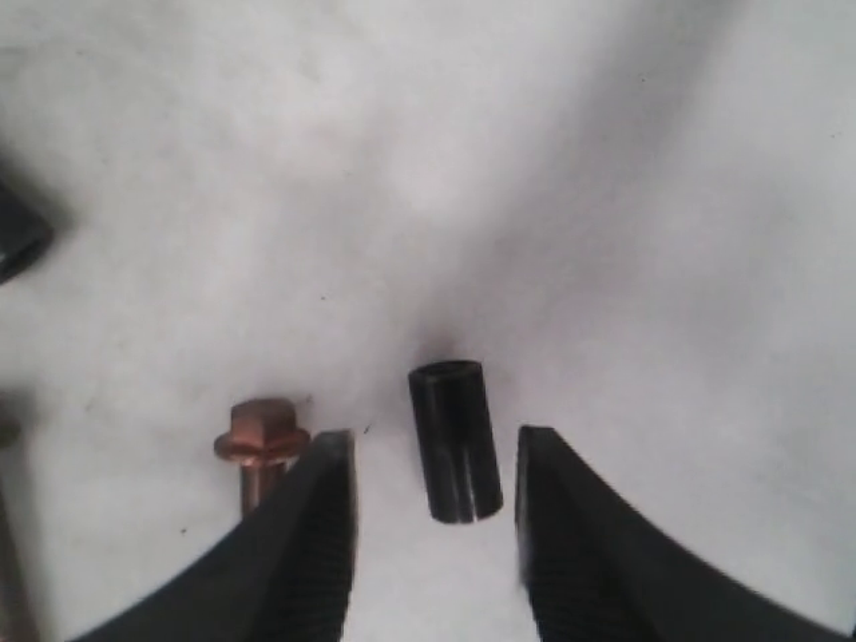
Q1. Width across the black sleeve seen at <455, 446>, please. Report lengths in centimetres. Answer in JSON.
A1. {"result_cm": 1.6}

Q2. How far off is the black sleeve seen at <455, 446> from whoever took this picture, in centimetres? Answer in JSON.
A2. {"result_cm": 14.0}

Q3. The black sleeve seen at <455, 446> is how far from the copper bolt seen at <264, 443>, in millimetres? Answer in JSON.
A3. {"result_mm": 40}

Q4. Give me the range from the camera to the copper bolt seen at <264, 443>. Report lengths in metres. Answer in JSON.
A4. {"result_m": 0.133}

